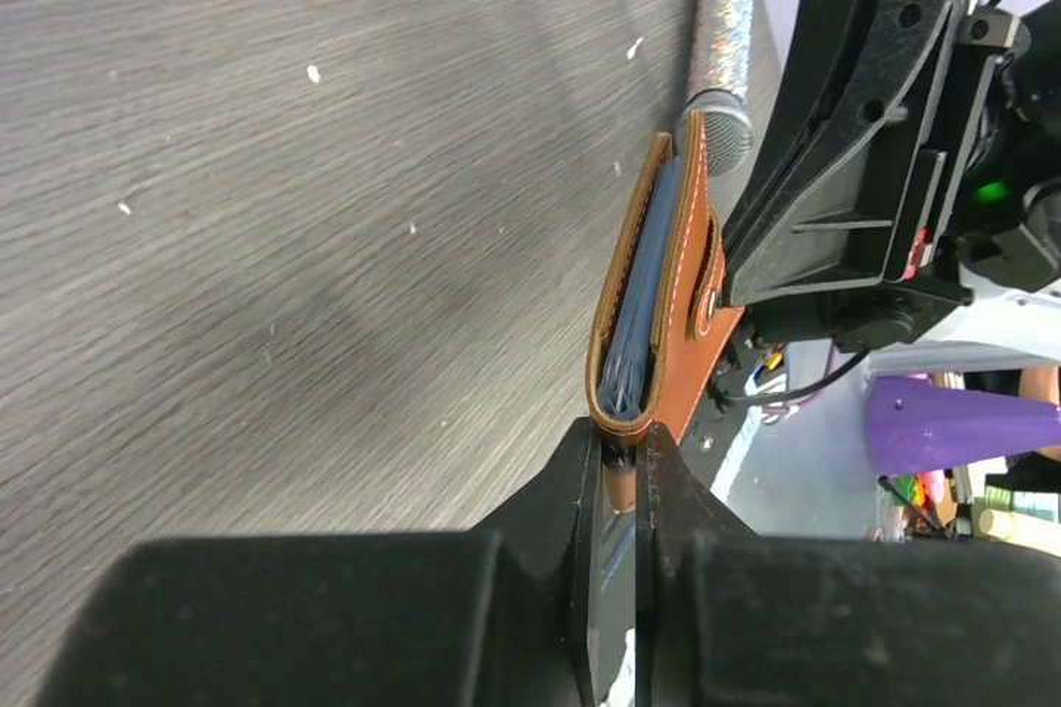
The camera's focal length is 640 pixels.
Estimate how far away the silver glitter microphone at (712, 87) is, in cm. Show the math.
Real size ~ 3.9 cm
Endpoints: (689, 87), (746, 88)
Size in the image = sqrt((746 - 689)**2 + (88 - 87)**2) = 57 px
Distance = focal length * real size / size in the image = 640 * 3.9 / 57 = 43.8 cm
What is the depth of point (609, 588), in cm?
33.0
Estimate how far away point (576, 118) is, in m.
0.345
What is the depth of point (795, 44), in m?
0.232
